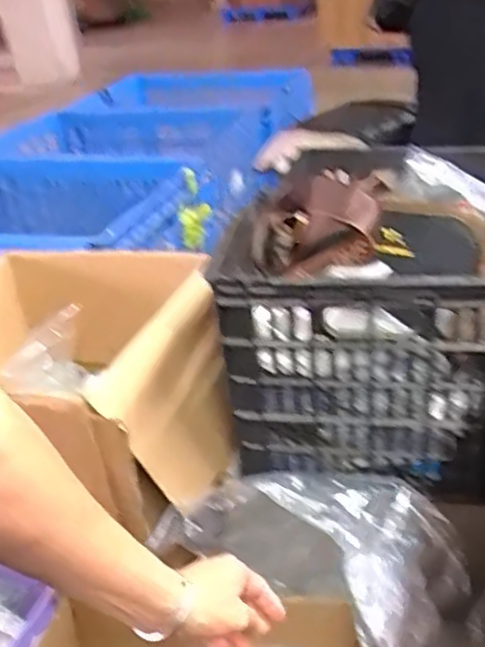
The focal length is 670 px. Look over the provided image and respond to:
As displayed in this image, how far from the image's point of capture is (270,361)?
72.1cm

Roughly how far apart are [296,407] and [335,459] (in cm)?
8.6

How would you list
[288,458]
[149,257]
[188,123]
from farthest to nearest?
1. [188,123]
2. [149,257]
3. [288,458]

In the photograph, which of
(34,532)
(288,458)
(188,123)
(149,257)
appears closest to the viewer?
(34,532)

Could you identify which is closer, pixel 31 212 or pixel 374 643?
pixel 374 643

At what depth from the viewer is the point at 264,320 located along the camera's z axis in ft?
2.298

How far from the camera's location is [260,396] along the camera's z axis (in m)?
0.738

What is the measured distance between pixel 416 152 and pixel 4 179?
1488mm

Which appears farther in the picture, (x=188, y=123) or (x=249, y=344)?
(x=188, y=123)

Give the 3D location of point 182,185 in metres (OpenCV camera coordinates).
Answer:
(-0.145, -0.331, 1.778)

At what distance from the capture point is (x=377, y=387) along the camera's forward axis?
706 millimetres

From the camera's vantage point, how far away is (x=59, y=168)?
2.107m

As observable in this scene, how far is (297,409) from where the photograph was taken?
0.739 meters

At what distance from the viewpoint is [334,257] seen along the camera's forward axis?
0.788 metres

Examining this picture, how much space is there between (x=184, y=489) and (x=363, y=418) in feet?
0.932

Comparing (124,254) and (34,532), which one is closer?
(34,532)

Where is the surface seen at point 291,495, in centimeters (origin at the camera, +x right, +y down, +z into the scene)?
(5.4, 18.9, 71.3)

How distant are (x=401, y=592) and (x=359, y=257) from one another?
37.9 centimetres

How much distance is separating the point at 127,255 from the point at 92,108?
171.8cm

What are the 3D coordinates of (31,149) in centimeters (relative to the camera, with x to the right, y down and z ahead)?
(-63.6, -50.8, 221.9)

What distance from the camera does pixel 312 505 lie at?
0.706m

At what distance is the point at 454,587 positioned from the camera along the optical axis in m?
0.644

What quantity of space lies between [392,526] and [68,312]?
0.601 meters
